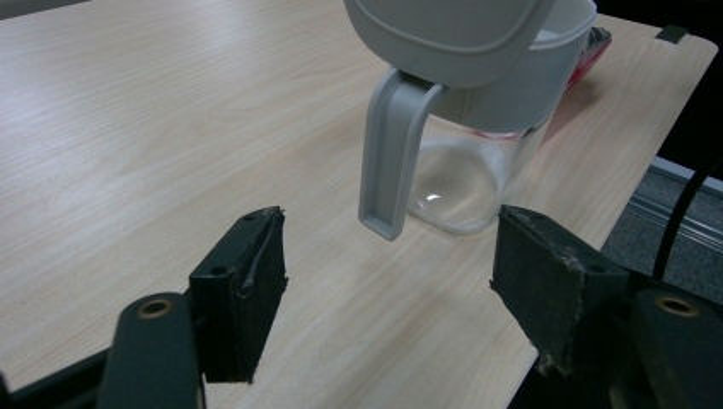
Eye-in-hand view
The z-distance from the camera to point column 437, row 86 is 128 mm.
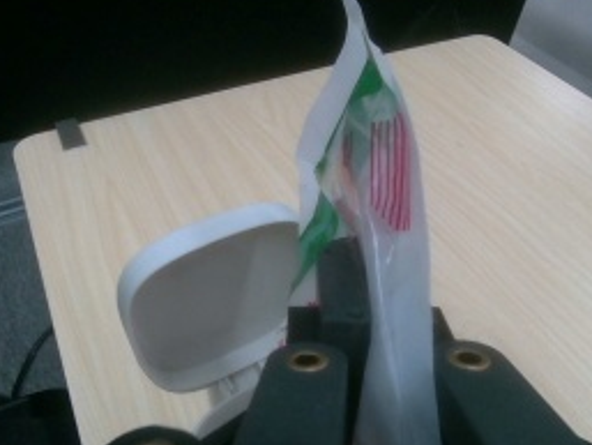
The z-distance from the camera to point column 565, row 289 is 373 mm.
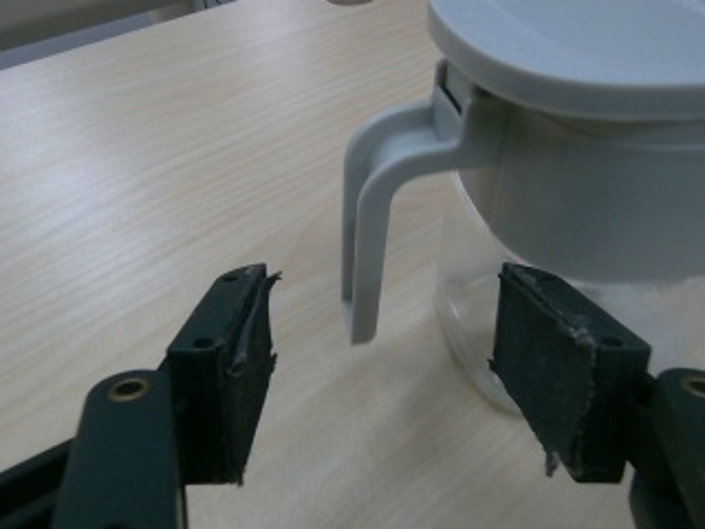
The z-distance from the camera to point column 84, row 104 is 318 mm.
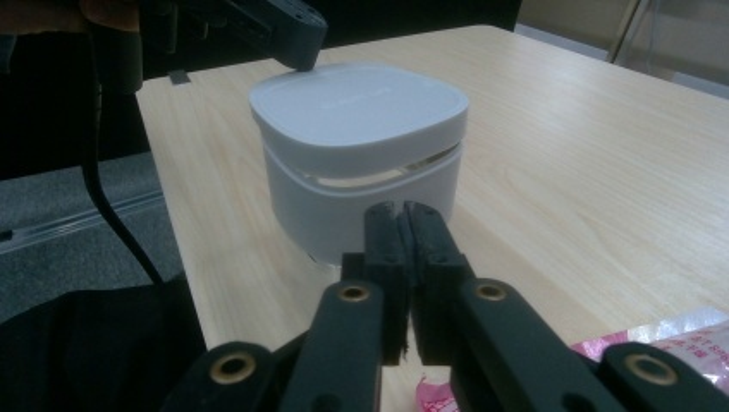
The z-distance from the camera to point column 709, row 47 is 1340 mm.
